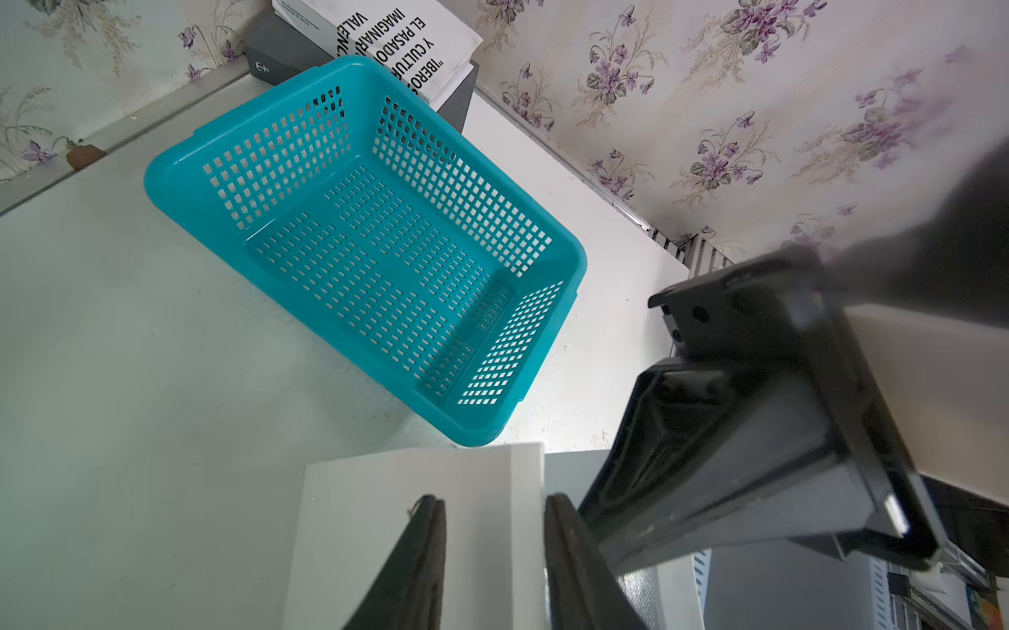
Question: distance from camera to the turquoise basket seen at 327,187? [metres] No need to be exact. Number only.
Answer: 0.44

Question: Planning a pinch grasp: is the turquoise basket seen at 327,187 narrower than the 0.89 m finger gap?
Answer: Yes

